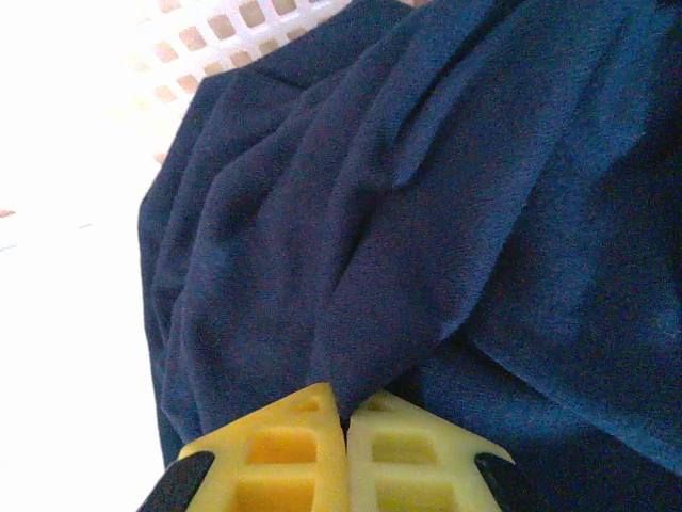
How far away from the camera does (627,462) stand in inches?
3.06

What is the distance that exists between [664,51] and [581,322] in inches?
2.24

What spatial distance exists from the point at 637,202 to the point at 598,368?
1.35 inches

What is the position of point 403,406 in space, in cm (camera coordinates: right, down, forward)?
(1.2, 2.8, 7.9)

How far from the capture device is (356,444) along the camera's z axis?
66mm

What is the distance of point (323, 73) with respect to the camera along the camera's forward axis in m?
0.121

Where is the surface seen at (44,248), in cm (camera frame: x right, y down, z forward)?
(-16.2, -0.4, 22.8)

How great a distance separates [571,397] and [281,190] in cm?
7.8

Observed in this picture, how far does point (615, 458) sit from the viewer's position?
3.12 inches

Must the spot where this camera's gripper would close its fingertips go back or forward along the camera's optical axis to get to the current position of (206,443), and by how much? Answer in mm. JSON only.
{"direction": "back", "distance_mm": 28}

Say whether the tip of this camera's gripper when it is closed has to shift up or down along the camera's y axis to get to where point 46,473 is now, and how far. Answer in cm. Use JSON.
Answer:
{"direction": "down", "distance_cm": 7.3}

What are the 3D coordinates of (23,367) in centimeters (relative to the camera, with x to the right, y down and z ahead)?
(-16.5, 5.8, 21.7)

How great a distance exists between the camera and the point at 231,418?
0.348 ft

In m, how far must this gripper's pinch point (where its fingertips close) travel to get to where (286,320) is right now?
0.025

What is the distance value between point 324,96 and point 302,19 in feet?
0.117

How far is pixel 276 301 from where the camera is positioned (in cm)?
10.7

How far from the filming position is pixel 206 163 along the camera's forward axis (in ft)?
0.406

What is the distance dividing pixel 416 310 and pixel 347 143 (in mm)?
41

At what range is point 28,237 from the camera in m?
0.234

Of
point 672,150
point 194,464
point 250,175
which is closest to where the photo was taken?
point 194,464

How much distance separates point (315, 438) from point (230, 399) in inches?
1.79

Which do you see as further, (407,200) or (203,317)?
(203,317)

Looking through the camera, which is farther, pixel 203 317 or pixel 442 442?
pixel 203 317

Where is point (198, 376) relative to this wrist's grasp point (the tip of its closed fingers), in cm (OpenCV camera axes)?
(-3.9, -0.2, 1.7)

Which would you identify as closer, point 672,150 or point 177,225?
point 672,150

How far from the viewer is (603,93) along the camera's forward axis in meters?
0.083

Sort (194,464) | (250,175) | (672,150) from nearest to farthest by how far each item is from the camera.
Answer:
(194,464)
(672,150)
(250,175)
